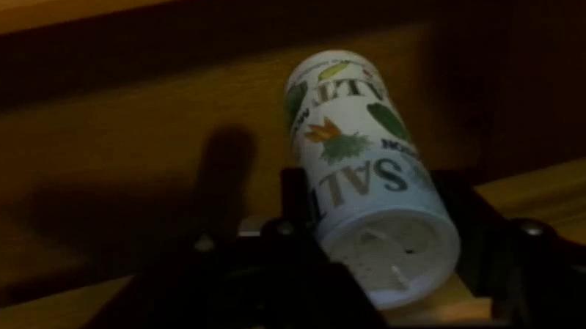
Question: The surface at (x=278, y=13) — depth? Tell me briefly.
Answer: The surface at (x=278, y=13) is at a depth of 39.3cm.

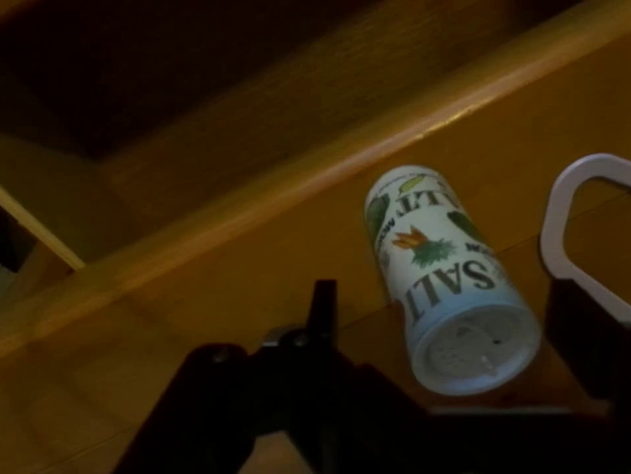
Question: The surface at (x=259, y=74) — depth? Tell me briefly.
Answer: The surface at (x=259, y=74) is at a depth of 43.4cm.

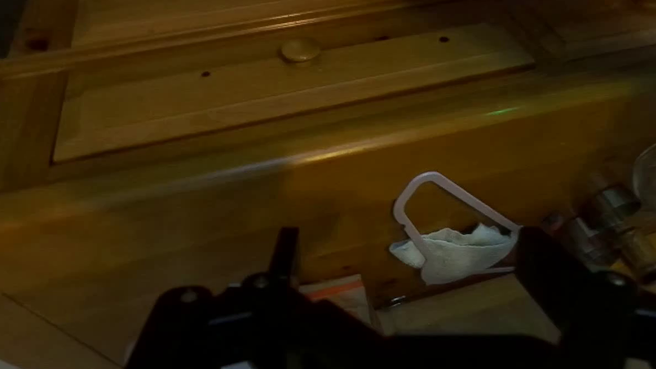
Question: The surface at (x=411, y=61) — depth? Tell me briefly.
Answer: The surface at (x=411, y=61) is at a depth of 40.8cm.

